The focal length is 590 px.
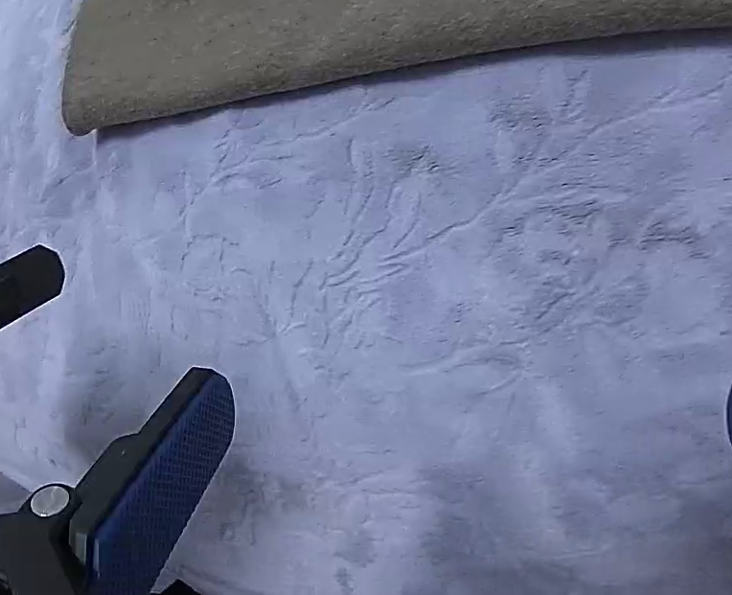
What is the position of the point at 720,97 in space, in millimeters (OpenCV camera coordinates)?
(119, -66, 164)

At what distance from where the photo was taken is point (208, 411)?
4.44 inches

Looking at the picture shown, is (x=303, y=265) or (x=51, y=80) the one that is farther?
(x=51, y=80)

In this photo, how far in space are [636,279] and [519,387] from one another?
5.6 cm

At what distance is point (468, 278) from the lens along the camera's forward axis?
210mm

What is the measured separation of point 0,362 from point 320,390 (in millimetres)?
300

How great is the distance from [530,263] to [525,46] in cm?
8.1

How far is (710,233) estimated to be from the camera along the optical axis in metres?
0.168

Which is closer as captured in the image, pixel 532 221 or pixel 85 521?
pixel 85 521

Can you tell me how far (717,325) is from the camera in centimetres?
16.7

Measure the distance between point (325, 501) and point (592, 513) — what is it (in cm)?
11.1

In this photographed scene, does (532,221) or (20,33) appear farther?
(20,33)

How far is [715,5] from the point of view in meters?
0.153

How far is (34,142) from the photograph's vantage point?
36.5cm

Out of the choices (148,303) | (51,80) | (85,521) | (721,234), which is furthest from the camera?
(51,80)

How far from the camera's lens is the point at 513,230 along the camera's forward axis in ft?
0.660

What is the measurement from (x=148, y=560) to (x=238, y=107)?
0.220 m

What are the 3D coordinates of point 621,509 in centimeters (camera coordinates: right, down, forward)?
(8.5, 7.8, 18.3)

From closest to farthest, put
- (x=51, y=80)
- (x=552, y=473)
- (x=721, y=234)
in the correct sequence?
(x=721, y=234)
(x=552, y=473)
(x=51, y=80)

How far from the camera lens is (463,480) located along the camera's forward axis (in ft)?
0.695

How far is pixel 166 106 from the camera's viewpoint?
279 mm

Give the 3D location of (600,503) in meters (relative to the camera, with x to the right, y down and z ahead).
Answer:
(0.078, 0.076, 0.187)

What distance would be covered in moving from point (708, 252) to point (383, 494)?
0.502 ft
